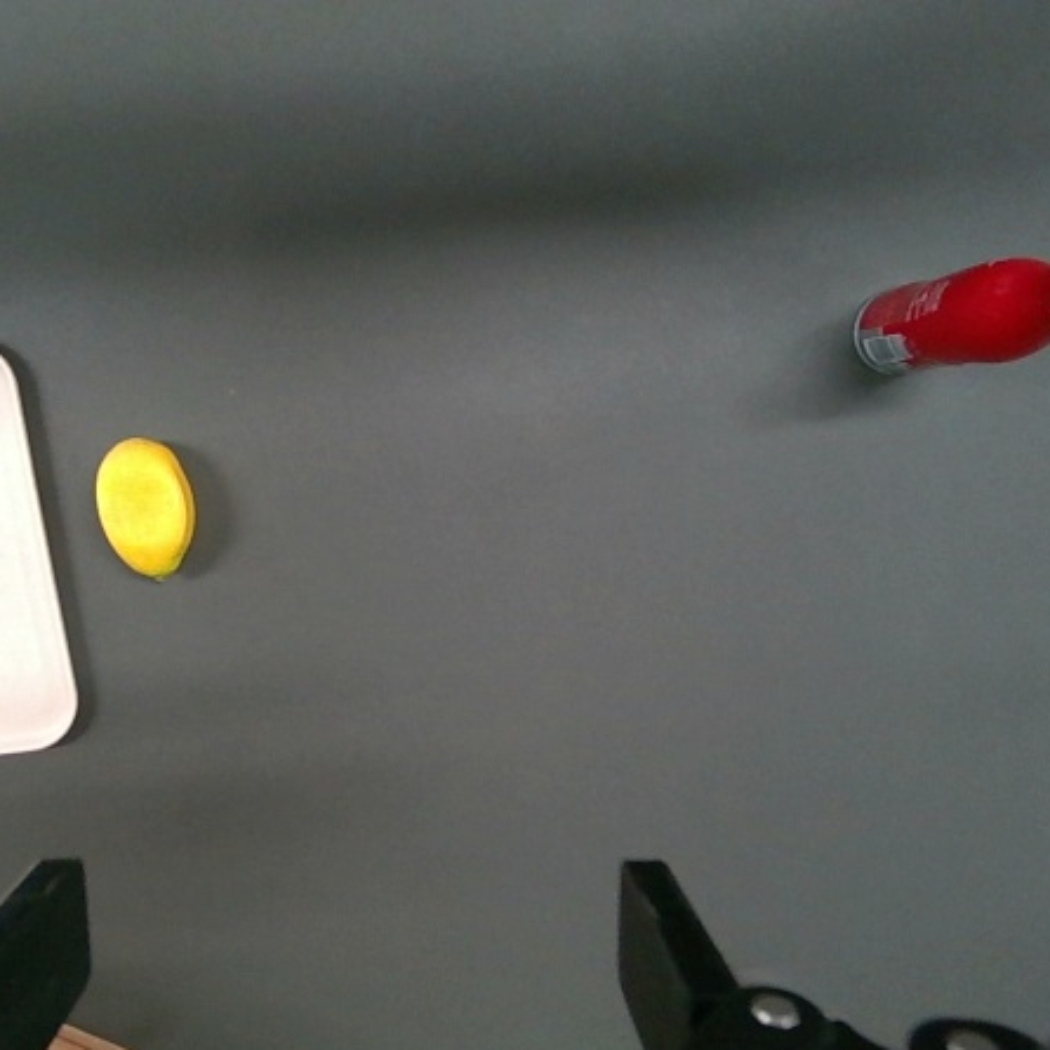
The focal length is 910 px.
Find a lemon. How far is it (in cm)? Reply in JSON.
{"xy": [144, 504], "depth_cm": 54.4}
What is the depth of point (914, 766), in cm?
62.3
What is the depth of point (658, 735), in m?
0.62
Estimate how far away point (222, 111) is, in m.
0.55
